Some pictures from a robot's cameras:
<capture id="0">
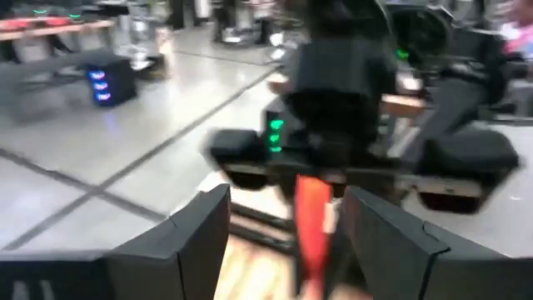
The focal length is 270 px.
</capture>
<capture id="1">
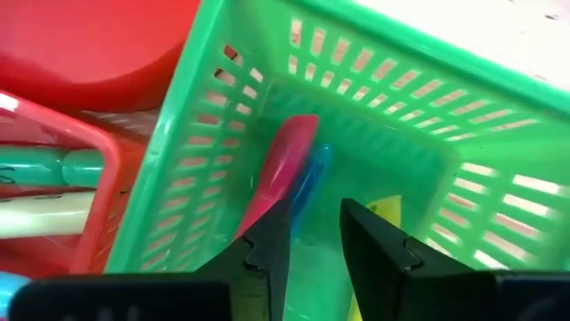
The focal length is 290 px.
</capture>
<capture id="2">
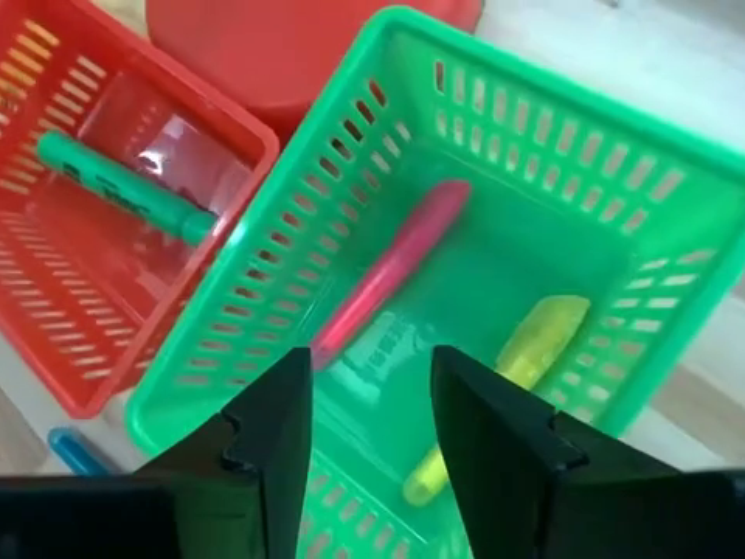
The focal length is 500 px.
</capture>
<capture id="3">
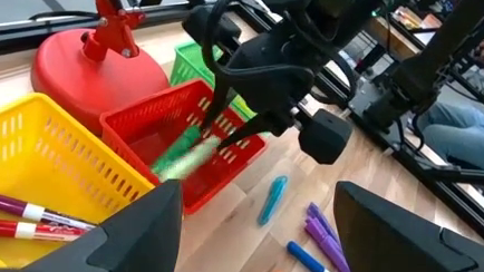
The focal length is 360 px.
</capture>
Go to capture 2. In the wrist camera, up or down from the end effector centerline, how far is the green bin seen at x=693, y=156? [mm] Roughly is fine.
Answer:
Up 42 mm.
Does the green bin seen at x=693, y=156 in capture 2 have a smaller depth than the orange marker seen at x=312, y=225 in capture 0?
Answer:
Yes.
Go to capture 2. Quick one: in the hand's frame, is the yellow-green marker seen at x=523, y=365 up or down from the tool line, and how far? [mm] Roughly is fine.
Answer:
Down 28 mm.
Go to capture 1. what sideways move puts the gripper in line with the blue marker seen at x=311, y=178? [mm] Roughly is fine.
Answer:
Left 2 mm.
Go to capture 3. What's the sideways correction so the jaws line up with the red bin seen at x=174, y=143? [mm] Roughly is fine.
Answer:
Left 73 mm.
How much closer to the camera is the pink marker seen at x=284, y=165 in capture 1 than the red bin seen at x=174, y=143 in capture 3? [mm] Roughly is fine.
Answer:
271 mm.
